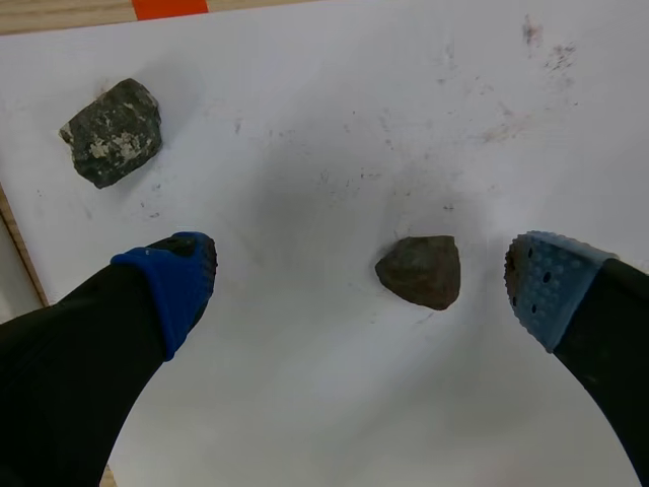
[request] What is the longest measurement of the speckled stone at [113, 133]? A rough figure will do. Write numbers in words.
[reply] Twenty-nine millimetres
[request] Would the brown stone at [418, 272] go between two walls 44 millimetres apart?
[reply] Yes
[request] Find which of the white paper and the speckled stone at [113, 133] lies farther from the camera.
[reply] The white paper
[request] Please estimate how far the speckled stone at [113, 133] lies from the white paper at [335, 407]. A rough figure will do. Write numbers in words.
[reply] One hundred twenty-five millimetres
